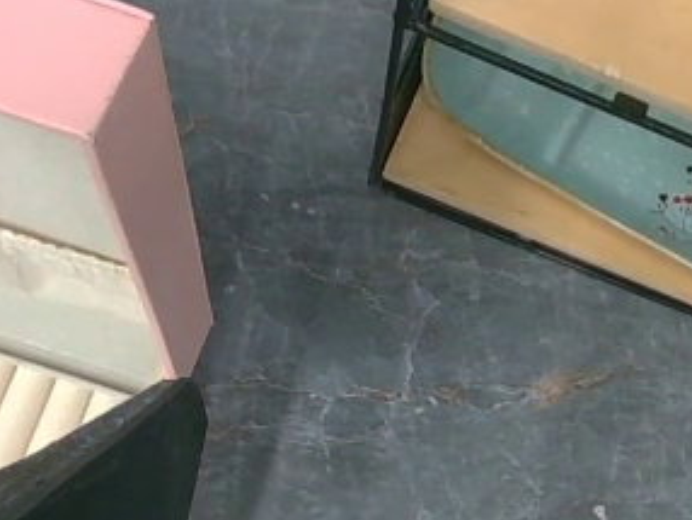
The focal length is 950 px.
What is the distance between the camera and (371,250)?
1.354 ft

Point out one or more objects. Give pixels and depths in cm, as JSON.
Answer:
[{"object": "blue plate", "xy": [676, 185], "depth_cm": 39.3}]

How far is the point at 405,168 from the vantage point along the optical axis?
1.340ft

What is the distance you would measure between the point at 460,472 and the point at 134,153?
0.815 ft

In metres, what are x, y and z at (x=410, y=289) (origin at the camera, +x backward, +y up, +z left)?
(-0.409, -0.013, -0.028)

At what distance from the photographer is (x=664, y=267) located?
394 millimetres

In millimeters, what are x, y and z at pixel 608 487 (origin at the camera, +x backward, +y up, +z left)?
(-392, -97, -112)

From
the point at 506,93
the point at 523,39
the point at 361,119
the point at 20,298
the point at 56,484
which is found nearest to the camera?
the point at 56,484

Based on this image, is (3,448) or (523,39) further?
(3,448)

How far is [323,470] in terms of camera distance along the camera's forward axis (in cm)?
39.3

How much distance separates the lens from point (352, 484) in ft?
1.287

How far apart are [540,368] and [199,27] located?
213 mm

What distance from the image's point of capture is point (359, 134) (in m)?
0.423

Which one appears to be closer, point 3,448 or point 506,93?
point 3,448

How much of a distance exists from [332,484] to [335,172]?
13.3cm

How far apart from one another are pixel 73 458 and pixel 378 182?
310 mm

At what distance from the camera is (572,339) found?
40.5cm

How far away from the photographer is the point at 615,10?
0.840 feet
